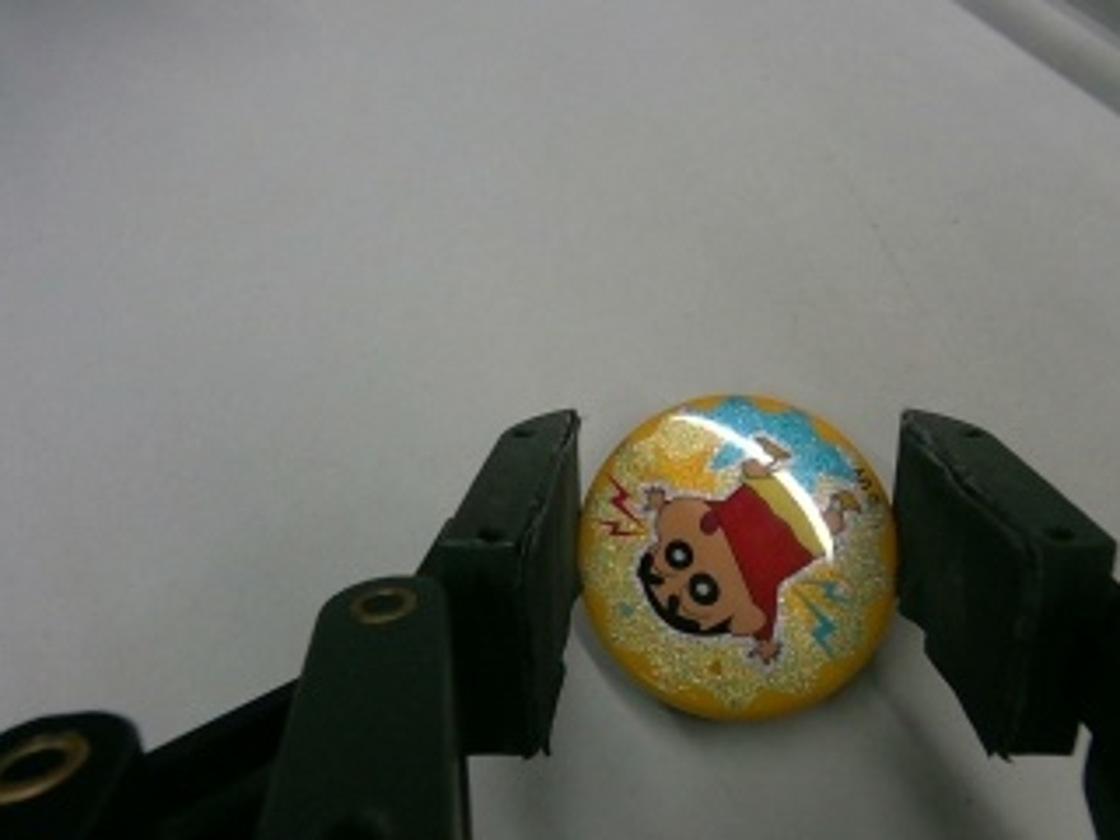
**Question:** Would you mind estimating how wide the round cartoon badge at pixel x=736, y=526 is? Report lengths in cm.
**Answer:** 3.7 centimetres

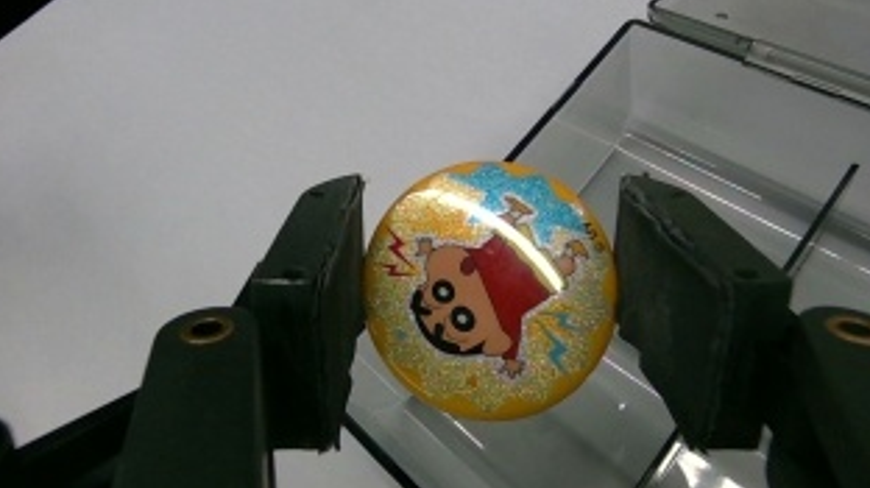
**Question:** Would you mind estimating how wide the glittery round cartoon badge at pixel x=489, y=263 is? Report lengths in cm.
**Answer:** 3.7 centimetres

